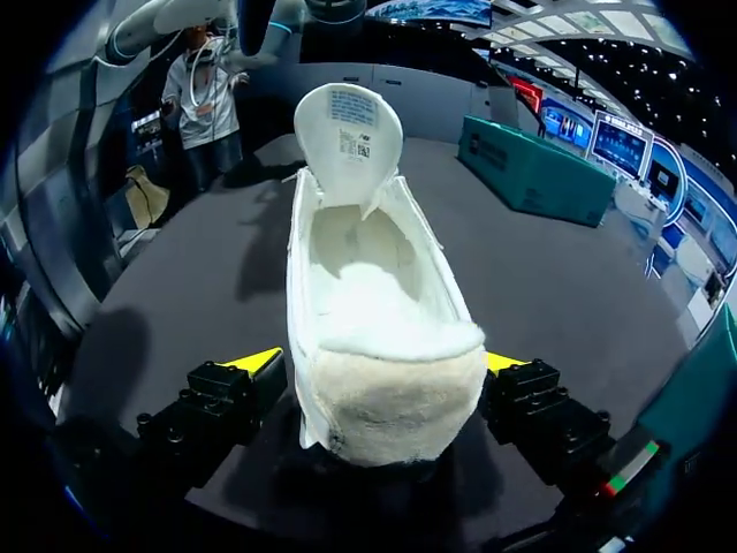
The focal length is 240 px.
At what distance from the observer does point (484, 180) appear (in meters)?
0.521

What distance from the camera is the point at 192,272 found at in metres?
0.221

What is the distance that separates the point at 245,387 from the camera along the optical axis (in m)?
0.070

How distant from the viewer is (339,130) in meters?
0.142

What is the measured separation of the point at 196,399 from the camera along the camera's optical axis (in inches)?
2.13

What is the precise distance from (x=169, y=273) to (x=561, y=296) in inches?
18.51

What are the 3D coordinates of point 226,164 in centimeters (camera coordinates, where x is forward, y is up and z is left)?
(121.5, 62.5, 90.9)

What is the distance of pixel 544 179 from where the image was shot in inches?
13.93

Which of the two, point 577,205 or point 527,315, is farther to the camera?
point 577,205

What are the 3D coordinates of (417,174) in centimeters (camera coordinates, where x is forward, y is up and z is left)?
(49.0, 19.4, -9.3)

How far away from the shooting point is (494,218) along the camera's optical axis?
365 mm

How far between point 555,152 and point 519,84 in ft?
17.699

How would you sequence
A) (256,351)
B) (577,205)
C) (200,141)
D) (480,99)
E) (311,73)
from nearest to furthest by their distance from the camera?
1. (256,351)
2. (577,205)
3. (200,141)
4. (311,73)
5. (480,99)

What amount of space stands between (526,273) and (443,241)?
0.377ft

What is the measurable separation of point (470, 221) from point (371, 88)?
2324 millimetres

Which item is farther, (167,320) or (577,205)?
(577,205)

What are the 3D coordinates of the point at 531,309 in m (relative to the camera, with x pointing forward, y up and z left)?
(0.215, -0.046, -0.165)

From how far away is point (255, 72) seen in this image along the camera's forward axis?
1712 millimetres

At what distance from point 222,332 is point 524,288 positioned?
30.8 cm

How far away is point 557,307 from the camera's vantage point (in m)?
0.217

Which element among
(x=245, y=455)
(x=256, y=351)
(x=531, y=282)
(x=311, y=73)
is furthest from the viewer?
(x=311, y=73)

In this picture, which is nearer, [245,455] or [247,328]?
[245,455]
